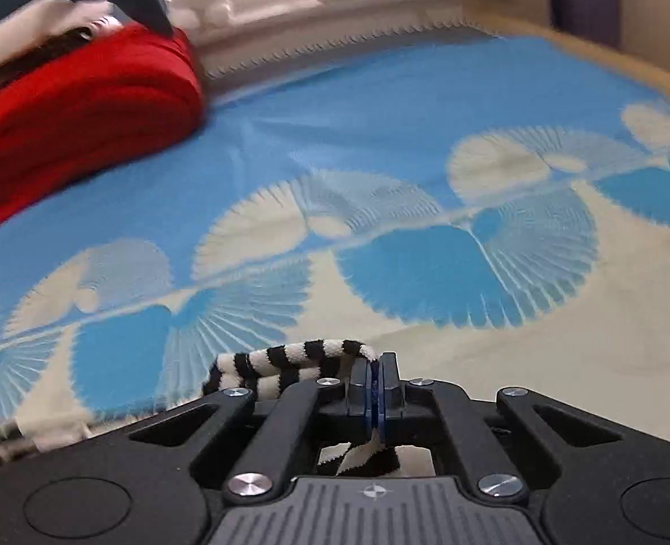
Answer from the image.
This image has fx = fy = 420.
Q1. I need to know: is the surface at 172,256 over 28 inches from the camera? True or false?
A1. false

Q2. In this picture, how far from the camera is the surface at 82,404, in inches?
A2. Somewhere near 13 inches.

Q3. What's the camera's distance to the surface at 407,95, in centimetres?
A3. Its depth is about 72 centimetres.

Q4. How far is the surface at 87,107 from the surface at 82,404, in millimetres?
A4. Just about 576 millimetres.

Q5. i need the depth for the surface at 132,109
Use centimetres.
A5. The depth is 69 centimetres.

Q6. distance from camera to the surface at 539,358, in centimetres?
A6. 28 centimetres.

